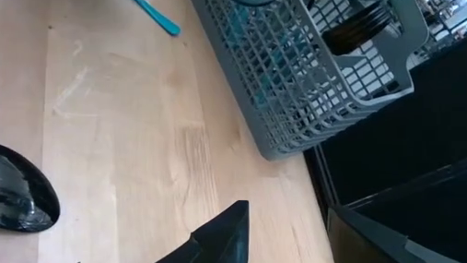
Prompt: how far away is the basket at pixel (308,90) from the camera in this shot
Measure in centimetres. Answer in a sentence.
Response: The depth at the basket at pixel (308,90) is 30.6cm.

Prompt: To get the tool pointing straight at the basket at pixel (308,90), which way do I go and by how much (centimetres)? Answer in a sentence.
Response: Lining the jaws up with the basket at pixel (308,90) requires a translation of 3.7cm to the right and 1.5cm up.

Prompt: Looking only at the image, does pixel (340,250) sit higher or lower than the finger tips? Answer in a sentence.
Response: Pixel (340,250) is lower in the image.

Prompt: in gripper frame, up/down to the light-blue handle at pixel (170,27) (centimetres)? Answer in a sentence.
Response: In the tool frame, the up-or-down offset from the tool line to the light-blue handle at pixel (170,27) is 7.9cm up.

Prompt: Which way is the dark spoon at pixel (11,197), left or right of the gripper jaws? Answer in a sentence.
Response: The lateral correction needed for the dark spoon at pixel (11,197) is to the left.

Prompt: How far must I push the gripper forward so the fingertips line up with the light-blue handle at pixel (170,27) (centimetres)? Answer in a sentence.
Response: The forward offset of the light-blue handle at pixel (170,27) from the gripper's fingertips along the tool axis is 27.7cm.

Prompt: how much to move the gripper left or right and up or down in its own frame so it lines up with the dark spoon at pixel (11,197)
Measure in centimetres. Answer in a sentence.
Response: The sideways and vertical offset from the gripper's axis to the dark spoon at pixel (11,197) is 15.5cm to the left and 2.4cm down.

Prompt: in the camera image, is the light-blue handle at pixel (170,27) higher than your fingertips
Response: Yes.

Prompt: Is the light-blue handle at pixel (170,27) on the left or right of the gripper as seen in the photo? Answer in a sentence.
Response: To reach the light-blue handle at pixel (170,27), the hand has to go left.

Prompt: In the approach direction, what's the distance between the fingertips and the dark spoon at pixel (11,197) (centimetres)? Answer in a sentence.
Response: Along where the gripper points, the separation between its tips and the dark spoon at pixel (11,197) is 5.7cm.

